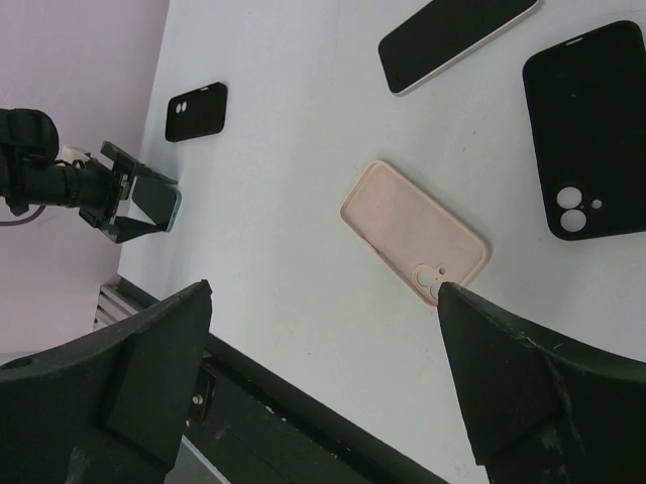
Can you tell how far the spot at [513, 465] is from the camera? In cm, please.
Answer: ~9 cm
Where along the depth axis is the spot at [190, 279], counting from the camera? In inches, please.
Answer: ~24 in
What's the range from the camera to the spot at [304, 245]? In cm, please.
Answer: ~46 cm
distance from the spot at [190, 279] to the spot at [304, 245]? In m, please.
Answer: ~0.24 m
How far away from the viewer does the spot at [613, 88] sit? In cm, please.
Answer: ~28 cm
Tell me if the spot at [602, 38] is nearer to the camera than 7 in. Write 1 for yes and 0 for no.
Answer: 0
